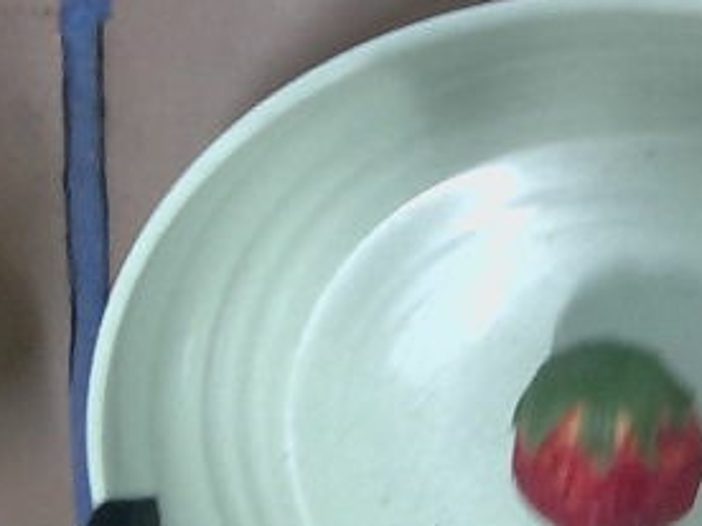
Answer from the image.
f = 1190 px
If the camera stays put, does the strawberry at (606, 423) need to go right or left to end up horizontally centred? Left
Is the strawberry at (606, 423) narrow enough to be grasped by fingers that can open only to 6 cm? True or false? True
